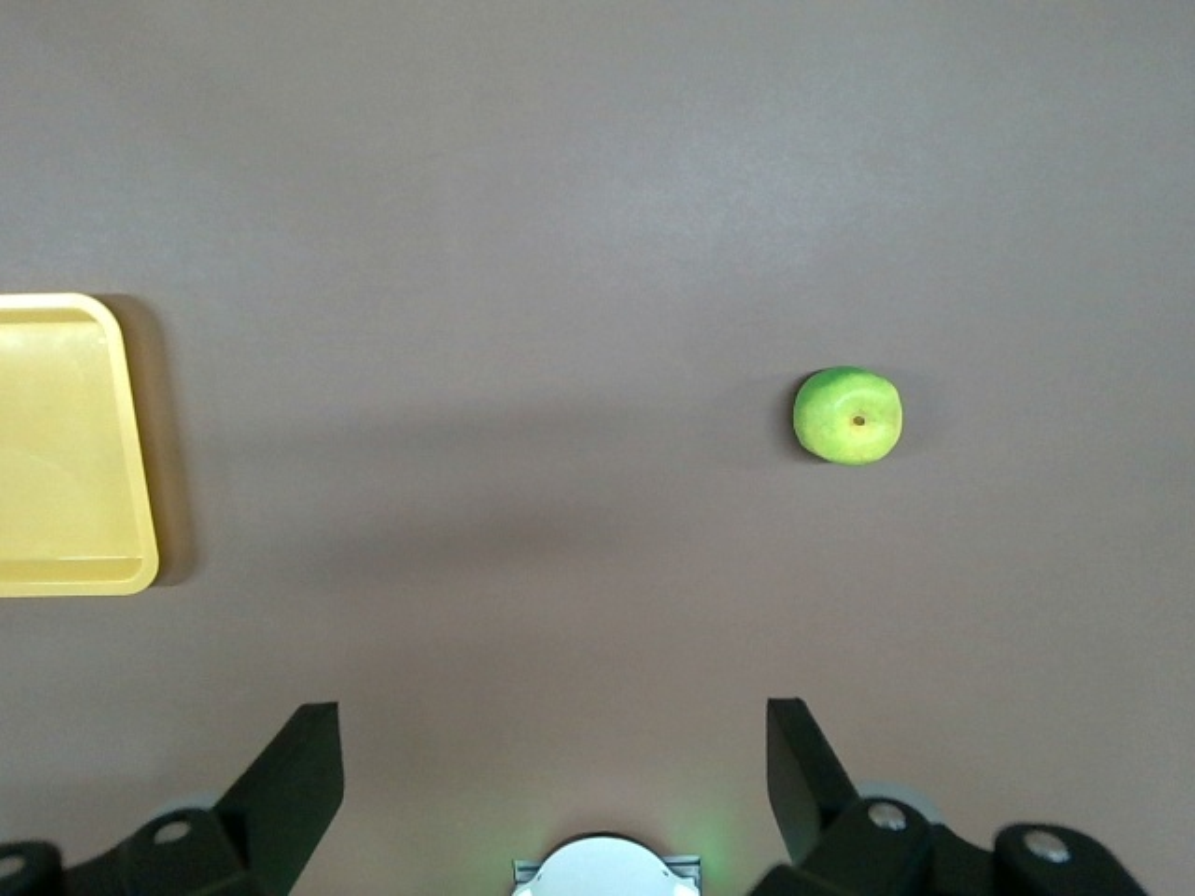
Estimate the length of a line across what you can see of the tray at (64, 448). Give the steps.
Actual size ≈ 26.8 cm
Edge pixels: (80, 295), (80, 594)
Size in pixels = 594 − 295 = 299 px
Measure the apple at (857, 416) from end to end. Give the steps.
Actual size ≈ 8.3 cm
Edge pixels: (792, 416), (904, 416)
Size in pixels = 904 − 792 = 112 px
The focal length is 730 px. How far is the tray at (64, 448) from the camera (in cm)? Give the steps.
Depth = focal length × actual size / size in pixels = 730 × 26.8 / 299 = 65.4 cm
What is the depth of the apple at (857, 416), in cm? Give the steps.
Depth = focal length × actual size / size in pixels = 730 × 8.3 / 112 = 54.1 cm
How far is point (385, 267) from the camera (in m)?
0.60
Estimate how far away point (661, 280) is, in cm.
59.6
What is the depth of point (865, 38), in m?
0.55
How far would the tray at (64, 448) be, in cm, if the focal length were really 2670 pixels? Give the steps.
Depth = focal length × actual size / size in pixels = 2670 × 26.8 / 299 = 239.3 cm
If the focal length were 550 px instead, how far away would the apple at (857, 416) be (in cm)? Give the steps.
Depth = focal length × actual size / size in pixels = 550 × 8.3 / 112 = 40.8 cm
